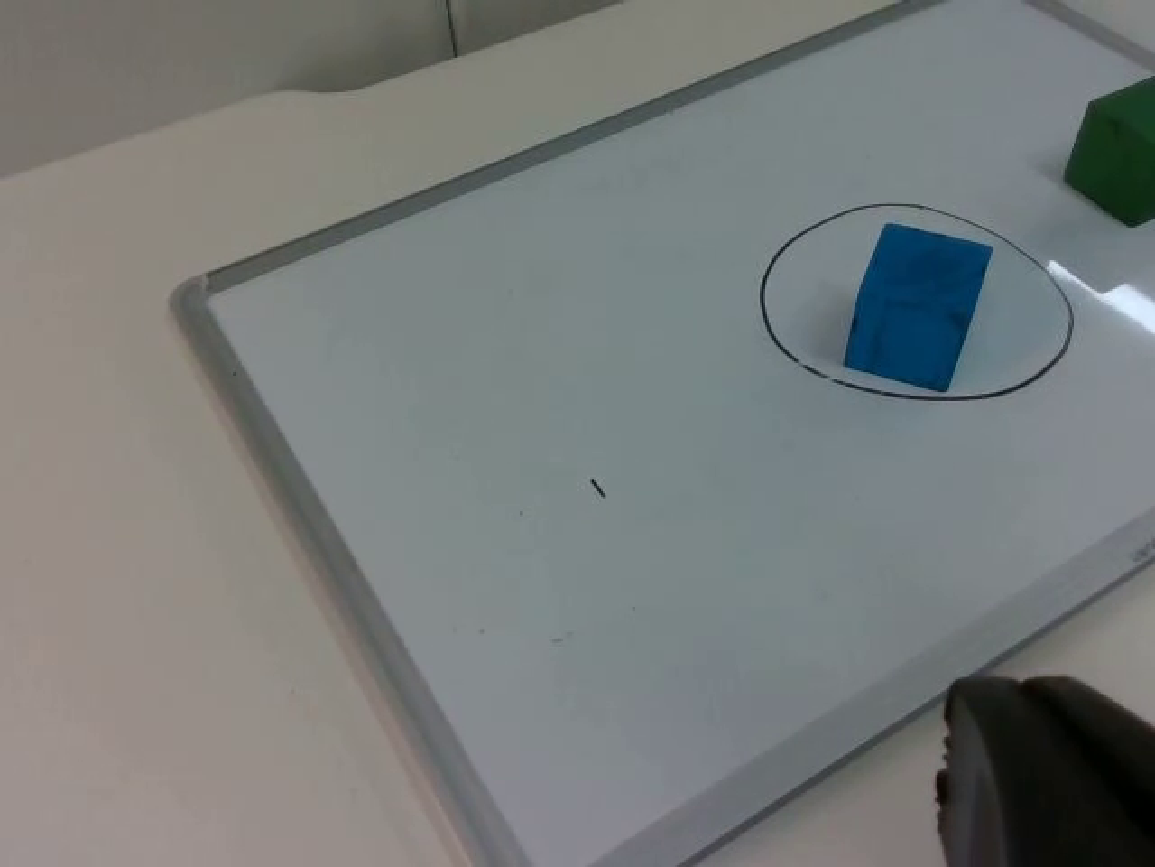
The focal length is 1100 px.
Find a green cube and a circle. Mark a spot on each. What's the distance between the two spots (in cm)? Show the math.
Green cube: at (1112, 158), depth: about 57.4 cm
Circle: at (1020, 333), depth: about 53.5 cm
Offset in the image plane: about 11.2 cm
Depth offset = 57.4 - 53.5 = 3.9 cm
Total distance = sqrt(offset in the image plane^2 + depth offset^2) = sqrt(11.2^2 + 3.9^2) = 11.9 cm
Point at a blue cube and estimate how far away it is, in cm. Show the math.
Position in the image: (924, 279)
Opposite edges: (895, 380), (936, 234)
Size in pixels = sqrt((936 - 895)^2 + (380 - 234)^2) = 152 px
True size: about 6.8 cm
Distance = focal length * true size / size in pixels = 1100 * 6.8 / 152 = 49.2 cm
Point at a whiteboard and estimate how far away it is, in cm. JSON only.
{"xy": [652, 564], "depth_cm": 45.8}
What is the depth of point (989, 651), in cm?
42.6
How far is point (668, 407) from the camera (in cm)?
51.5
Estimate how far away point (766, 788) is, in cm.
39.4
